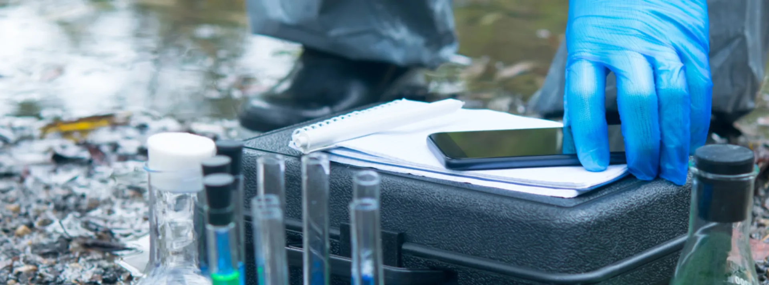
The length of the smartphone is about 129 mm.
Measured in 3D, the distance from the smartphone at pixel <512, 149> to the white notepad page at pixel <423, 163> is 61 mm.
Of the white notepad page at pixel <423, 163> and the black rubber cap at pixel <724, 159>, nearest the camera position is the black rubber cap.
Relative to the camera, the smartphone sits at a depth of 777 mm.
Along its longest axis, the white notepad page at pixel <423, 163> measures 198 mm.
